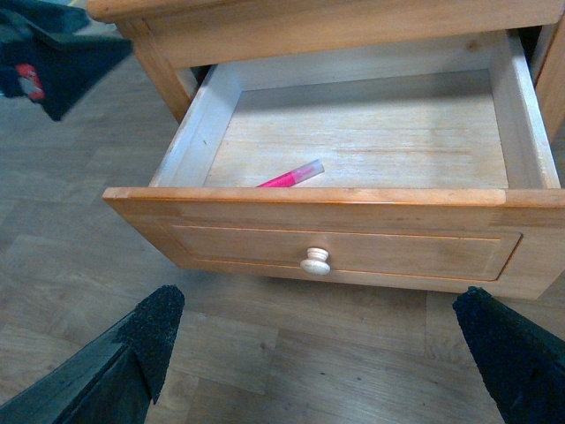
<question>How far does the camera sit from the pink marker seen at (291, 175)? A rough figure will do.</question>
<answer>40 cm.</answer>
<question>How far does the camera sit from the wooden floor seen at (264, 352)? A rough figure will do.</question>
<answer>61 cm.</answer>
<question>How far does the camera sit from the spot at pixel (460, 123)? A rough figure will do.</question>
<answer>39 cm.</answer>
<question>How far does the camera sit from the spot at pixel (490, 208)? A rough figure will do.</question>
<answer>22 cm.</answer>
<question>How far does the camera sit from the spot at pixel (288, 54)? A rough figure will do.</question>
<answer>37 cm.</answer>
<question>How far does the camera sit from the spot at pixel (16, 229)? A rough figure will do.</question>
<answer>99 cm.</answer>
